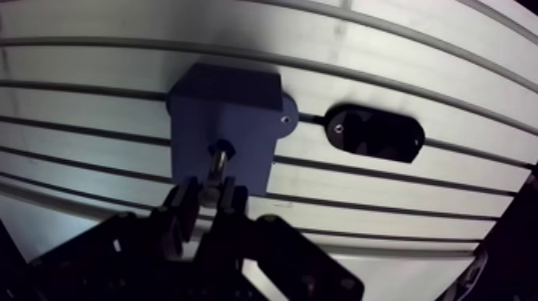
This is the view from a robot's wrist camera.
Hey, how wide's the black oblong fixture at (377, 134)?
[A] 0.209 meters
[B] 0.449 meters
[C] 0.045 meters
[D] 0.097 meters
C
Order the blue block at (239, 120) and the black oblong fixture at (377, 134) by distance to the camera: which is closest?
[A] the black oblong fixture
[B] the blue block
B
